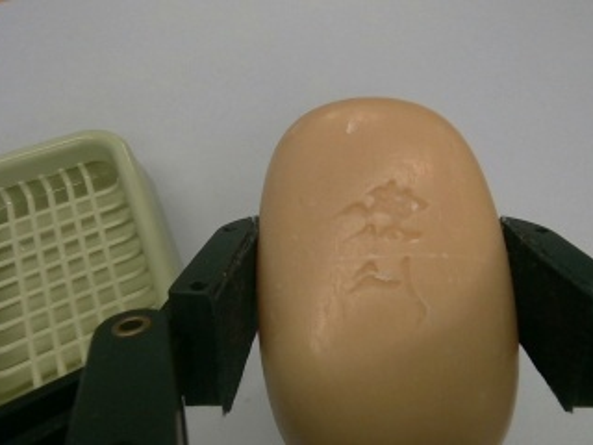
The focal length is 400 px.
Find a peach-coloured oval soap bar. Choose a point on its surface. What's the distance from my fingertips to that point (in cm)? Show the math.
Where the fingertips would meet: pixel (371, 249), depth ≈ 11.4 cm
Peach-coloured oval soap bar: pixel (388, 303), depth ≈ 7.4 cm
Forward = object depth - fingertip depth = 7.4 - 11.4 = -4.0 cm
Right of the fingertips ≈ 0.0 cm
Down from the fingertips ≈ 0.7 cm
Distance = √(forward² + right² + down²) = √((-4.0)² + 0.0² + 0.7²) = 4.1 cm
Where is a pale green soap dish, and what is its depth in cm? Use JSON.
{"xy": [60, 258], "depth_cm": 17.7}
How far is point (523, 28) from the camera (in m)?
0.306
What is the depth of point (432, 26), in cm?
30.0
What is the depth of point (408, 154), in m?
0.085
